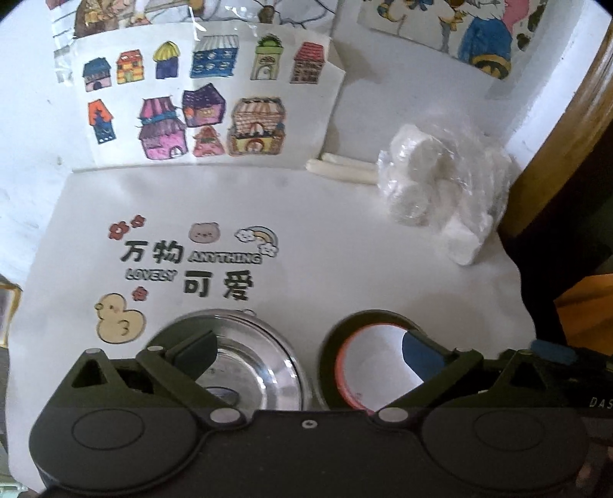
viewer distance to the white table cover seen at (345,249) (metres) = 0.379
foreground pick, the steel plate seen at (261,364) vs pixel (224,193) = steel plate seen at (261,364)
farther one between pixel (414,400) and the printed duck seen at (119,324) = printed duck seen at (119,324)
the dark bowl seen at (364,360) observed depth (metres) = 0.259
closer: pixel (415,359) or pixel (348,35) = pixel (415,359)
